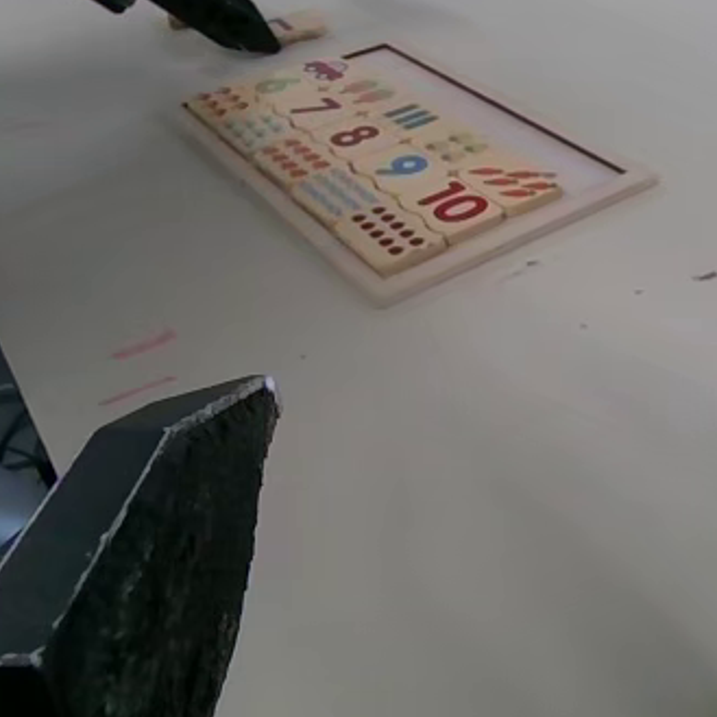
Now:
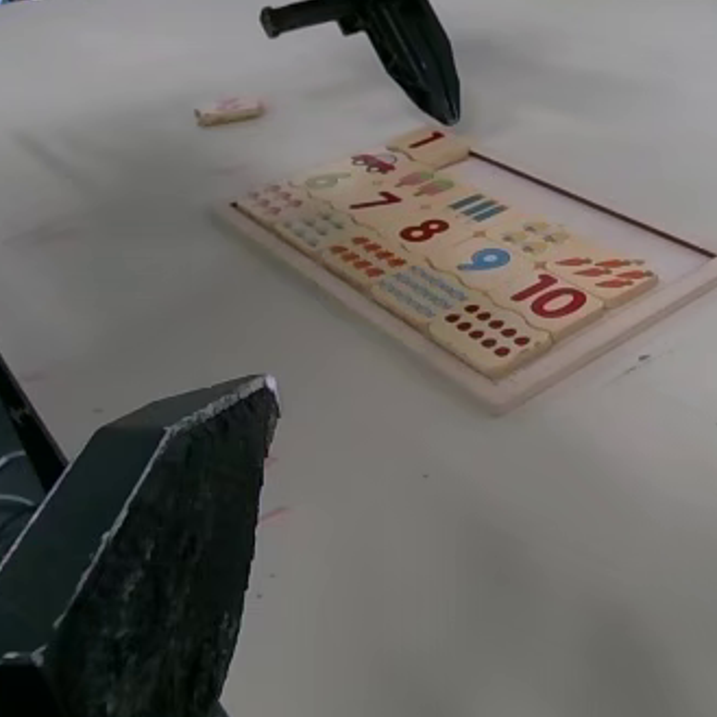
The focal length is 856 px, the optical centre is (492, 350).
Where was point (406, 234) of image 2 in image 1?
[336, 138]
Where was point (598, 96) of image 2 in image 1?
[559, 13]
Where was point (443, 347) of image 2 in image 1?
[345, 245]
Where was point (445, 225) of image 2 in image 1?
[375, 132]
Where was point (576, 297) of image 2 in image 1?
[478, 204]
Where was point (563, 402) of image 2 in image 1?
[443, 299]
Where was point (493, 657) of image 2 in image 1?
[320, 511]
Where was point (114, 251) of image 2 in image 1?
[68, 144]
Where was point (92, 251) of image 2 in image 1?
[48, 143]
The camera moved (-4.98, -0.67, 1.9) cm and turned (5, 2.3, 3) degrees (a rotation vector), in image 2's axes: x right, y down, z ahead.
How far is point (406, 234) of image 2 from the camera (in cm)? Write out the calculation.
In image 1: (336, 138)
Lens distortion: small
Without the rotation = (336, 138) rotated by (-5, -2.3, -3) degrees = (294, 224)
Parallax in x = 294 − 406 = -112 px
Pixels from centre = 294 − 492 = -198 px
Depth = (focal length × move right − pixels from centre × move ahead) / parallax = (856 × (-4.98) − (-198) × 1.9) / (-112) = (-4262.88 − (-376.2)) / (-112) = -3886.68 / (-112) = 34.7 cm
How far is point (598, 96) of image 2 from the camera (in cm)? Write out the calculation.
In image 1: (559, 13)
Lens distortion: small
Without the rotation = (559, 13) rotated by (-5, -2.3, -3) degrees = (508, 95)
Parallax in x = 508 − 598 = -90 px
Pixels from centre = 508 − 492 = 16 px
Depth = (focal length × move right − pixels from centre × move ahead) / parallax = (856 × (-4.98) − 16 × 1.9) / (-90) = (-4262.88 − 30.4) / (-90) = -4293.28 / (-90) = 47.7 cm
